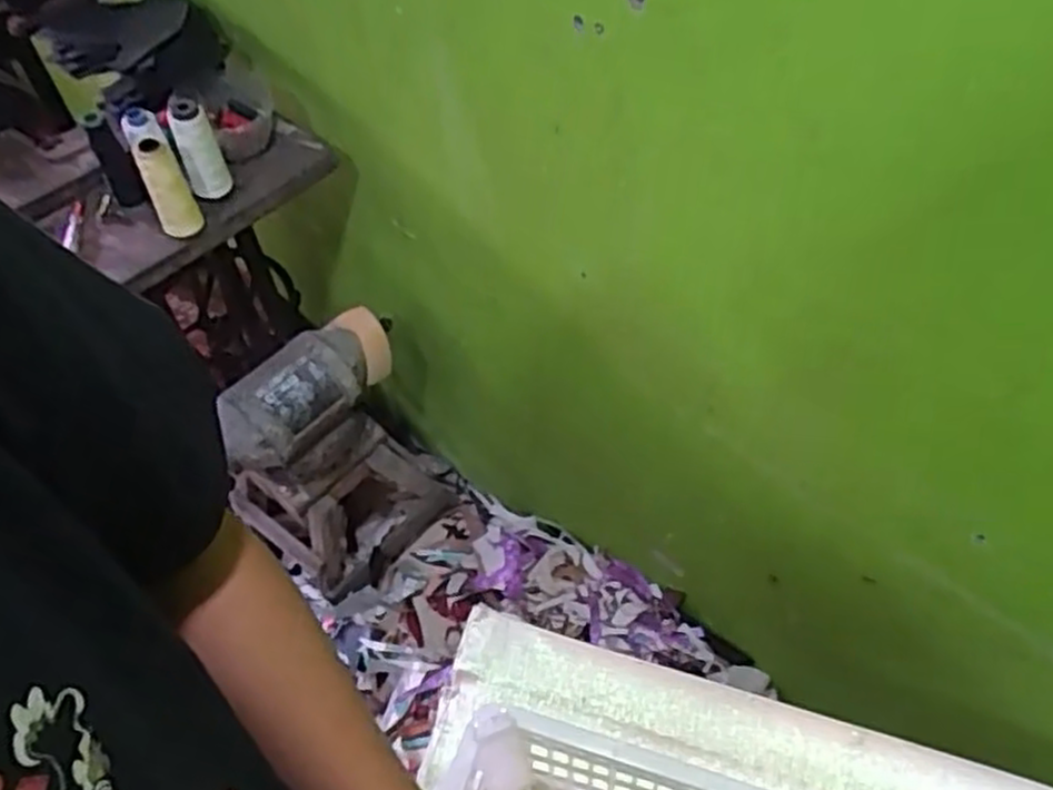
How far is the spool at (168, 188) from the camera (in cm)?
99.2
